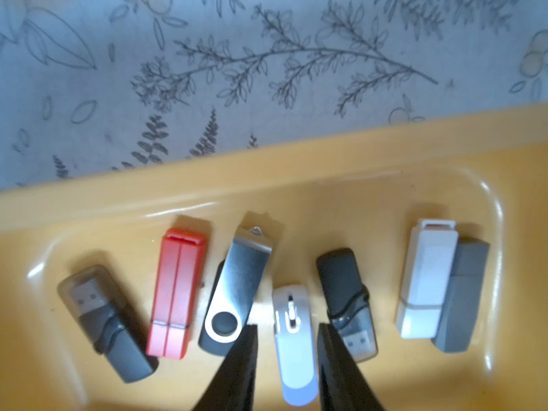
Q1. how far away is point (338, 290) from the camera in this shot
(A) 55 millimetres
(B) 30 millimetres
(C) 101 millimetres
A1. (C) 101 millimetres

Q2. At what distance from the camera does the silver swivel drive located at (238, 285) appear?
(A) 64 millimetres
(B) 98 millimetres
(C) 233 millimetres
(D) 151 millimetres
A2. (B) 98 millimetres

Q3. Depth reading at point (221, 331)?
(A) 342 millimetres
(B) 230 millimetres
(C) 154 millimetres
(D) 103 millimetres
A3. (D) 103 millimetres

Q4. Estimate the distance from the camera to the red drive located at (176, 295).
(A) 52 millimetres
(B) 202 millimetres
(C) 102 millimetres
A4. (C) 102 millimetres

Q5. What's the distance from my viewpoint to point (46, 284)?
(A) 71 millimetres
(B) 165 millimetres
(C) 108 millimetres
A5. (C) 108 millimetres

